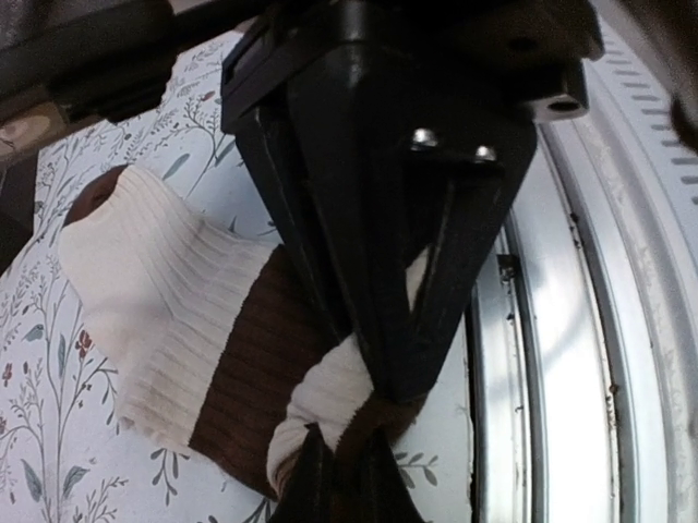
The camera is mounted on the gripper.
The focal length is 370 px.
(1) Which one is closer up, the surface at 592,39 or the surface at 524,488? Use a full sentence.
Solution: Looking at the surface at 592,39 and the surface at 524,488, the camera sits closer to the surface at 592,39.
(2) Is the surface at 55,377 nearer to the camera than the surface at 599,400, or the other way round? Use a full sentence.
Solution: Of the surface at 599,400 and the surface at 55,377, the shallower in depth is the surface at 599,400.
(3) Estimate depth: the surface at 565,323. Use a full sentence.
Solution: The surface at 565,323 appears at a camera distance of 10.4 centimeters.
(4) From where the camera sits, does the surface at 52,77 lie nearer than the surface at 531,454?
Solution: yes
